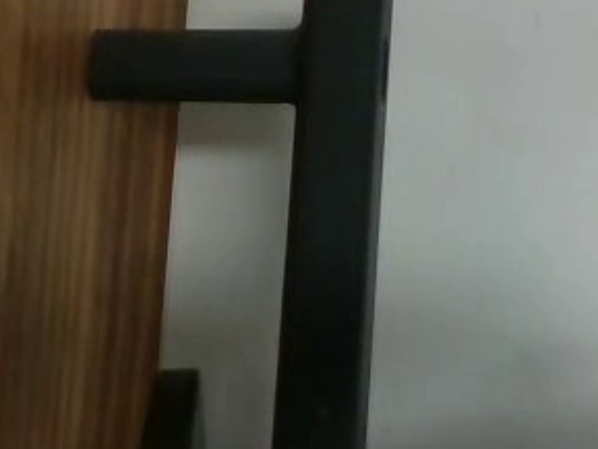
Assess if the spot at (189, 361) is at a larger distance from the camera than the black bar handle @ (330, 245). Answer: Yes
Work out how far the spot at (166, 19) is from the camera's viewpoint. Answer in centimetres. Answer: 27.3 centimetres
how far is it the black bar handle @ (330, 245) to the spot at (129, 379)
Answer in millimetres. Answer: 61 millimetres
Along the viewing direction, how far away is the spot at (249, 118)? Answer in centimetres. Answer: 28.3 centimetres
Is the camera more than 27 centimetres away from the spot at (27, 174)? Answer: No
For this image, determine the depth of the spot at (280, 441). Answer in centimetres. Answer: 21.5 centimetres
